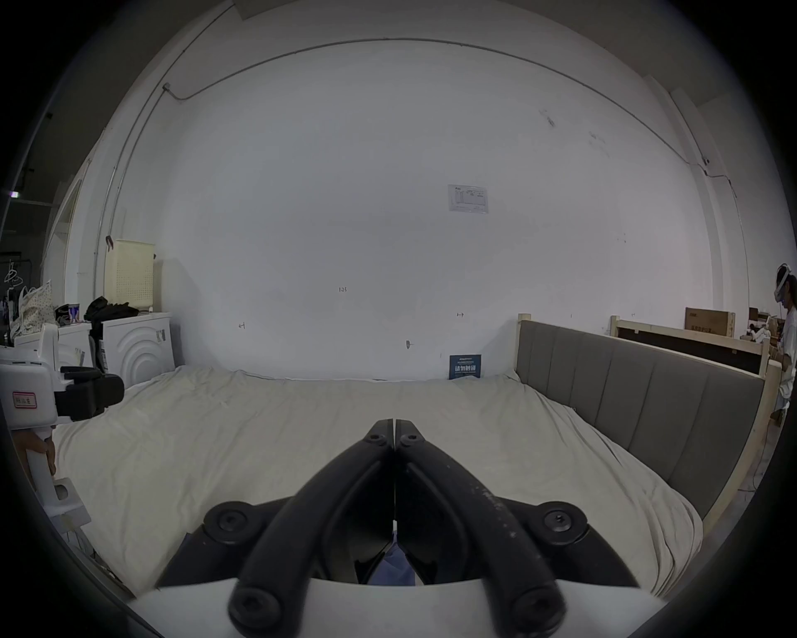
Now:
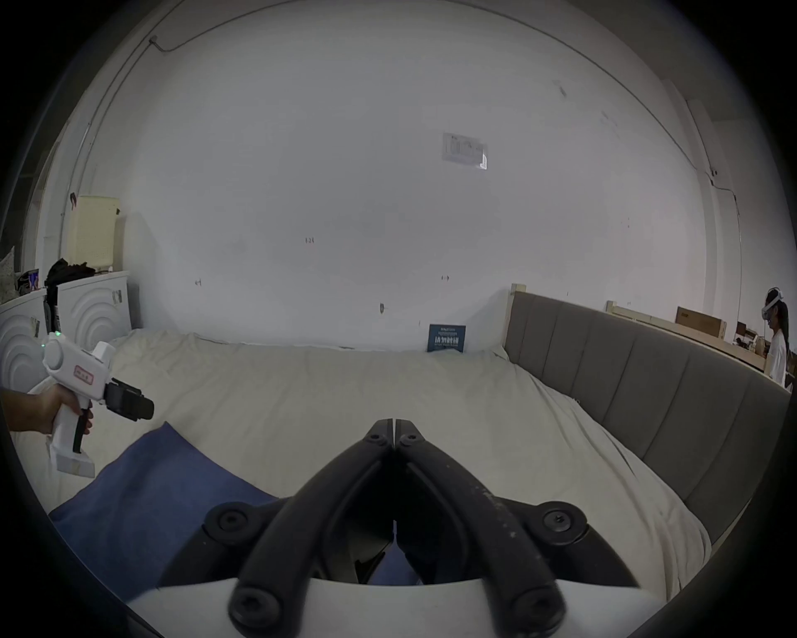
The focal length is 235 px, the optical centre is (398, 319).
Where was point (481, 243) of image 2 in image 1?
[488, 281]
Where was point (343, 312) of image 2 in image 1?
[375, 349]
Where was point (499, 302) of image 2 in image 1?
[508, 331]
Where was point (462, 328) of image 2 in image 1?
[478, 356]
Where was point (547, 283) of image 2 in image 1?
[551, 309]
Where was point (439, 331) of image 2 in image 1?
[458, 360]
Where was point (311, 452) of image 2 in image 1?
hidden
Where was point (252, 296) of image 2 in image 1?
[293, 338]
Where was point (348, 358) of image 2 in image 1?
[382, 388]
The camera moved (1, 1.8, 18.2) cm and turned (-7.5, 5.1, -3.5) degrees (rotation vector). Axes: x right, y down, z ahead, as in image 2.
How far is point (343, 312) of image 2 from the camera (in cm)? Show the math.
Match in image 1: (375, 349)
Lens distortion: small
Without the rotation = (375, 349) rotated by (7.5, -5.1, 3.5) degrees = (353, 316)
Shift in x = 353 - 343 = 10 px
Pixels from centre = 353 - 398 = -45 px
Depth = (focal length * move right - pixels from centre * move ahead) / shift = (235 * 1 - (-45) * 18.2) / 10 = (235 - (-819)) / 10 = 1054 / 10 = 105.4 cm
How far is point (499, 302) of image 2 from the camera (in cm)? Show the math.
Match in image 1: (508, 331)
Lens distortion: too large to triangulate
Depth by eye: about 108.4 cm
